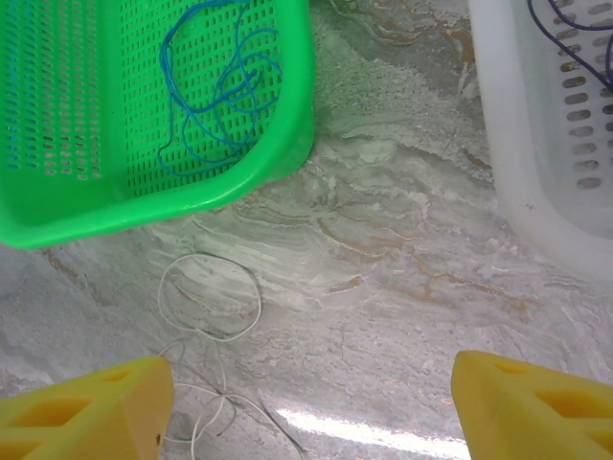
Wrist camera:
Relative to the green plastic basket at pixel (83, 101), is the gripper positioned on the left or the right in this image?
right

Which way along the image's horizontal axis does the white basket at pixel (548, 117) need to go to meet the green plastic basket at pixel (83, 101)? Reply with left or right.
left

The green plastic basket at pixel (83, 101) is the target. Does the white basket at pixel (548, 117) need to go farther from the camera or closer to it to reach it? Answer with one word.
farther

